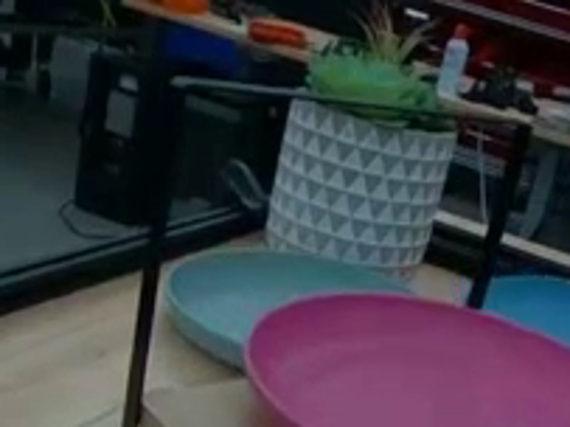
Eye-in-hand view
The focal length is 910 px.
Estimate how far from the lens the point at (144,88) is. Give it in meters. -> 3.453m
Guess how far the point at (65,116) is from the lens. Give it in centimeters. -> 474.1cm
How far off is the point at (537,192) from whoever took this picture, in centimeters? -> 345.4cm
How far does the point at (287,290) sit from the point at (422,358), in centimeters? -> 20.4cm
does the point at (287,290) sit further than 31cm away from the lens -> Yes
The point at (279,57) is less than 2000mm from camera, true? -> No
